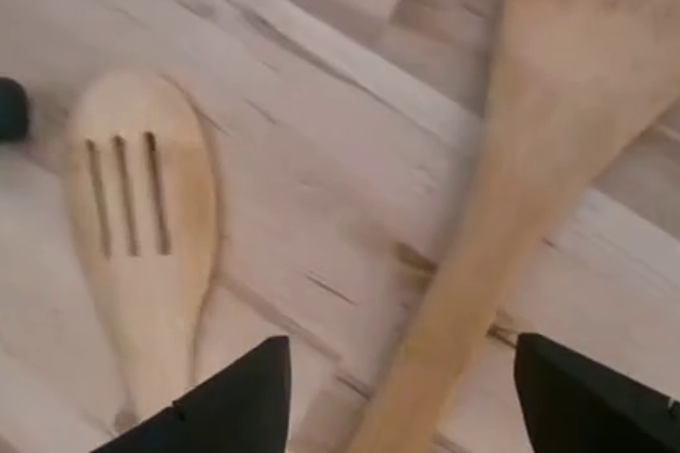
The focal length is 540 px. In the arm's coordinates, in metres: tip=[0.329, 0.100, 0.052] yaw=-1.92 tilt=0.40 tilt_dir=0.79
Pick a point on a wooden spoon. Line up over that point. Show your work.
Wooden spoon: at (142, 186)
Where the gripper would land: (466, 288)
Offset right in the image ≈ -0.112 m
Offset up in the image ≈ 0.029 m
Image right, in the arm's axes = (cos(yaw), sin(yaw)) = (cos(-1.92), sin(-1.92)) = (-0.342, -0.940)
Image up, in the arm's axes = (-sin(yaw), cos(yaw)) = (0.940, -0.342)
Move = offset right × image right + offset up × image up = -0.112 × (-0.342, -0.940) + 0.029 × (0.940, -0.342) = (0.066, 0.095) m
Target = tip + move = (0.329, 0.100) + (0.066, 0.095) = (0.395, 0.195) m
Length of the move = √(0.066² + 0.095²) = 0.116 m
Lined up before the move (within 0.02 m)? 0.116 ≥ 0.02, so no
